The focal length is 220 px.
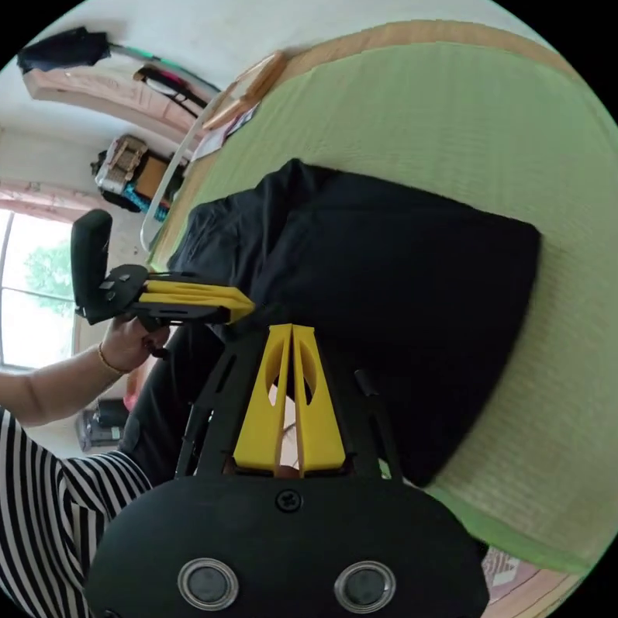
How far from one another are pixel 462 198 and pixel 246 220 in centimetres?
42.1

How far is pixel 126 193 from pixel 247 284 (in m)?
3.51

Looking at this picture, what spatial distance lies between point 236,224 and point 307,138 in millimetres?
286

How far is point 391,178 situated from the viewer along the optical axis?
0.32 metres

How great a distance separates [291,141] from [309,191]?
0.27 m

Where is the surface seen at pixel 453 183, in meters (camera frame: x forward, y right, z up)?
(0.254, 0.209, 0.185)

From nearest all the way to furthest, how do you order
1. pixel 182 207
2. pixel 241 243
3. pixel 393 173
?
pixel 393 173, pixel 241 243, pixel 182 207

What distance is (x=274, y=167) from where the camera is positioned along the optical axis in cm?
51.7

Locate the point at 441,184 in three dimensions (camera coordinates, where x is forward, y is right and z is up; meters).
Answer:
(0.265, 0.195, 0.185)

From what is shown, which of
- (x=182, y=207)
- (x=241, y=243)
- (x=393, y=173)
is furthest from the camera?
(x=182, y=207)

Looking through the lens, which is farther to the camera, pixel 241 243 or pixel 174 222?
pixel 174 222

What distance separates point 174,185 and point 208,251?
2981 millimetres

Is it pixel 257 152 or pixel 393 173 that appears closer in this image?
pixel 393 173

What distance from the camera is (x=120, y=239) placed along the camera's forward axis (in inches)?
111.93

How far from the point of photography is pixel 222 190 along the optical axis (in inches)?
26.53

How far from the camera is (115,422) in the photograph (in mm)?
2849

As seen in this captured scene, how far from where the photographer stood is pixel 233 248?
0.46 meters

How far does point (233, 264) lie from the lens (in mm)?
444

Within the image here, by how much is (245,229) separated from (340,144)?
0.911ft

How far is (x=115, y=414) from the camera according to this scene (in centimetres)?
288.0

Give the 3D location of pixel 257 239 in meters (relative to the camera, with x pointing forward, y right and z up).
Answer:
(0.424, -0.100, 0.139)

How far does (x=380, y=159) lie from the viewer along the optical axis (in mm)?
335

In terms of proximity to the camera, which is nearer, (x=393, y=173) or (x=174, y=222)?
(x=393, y=173)
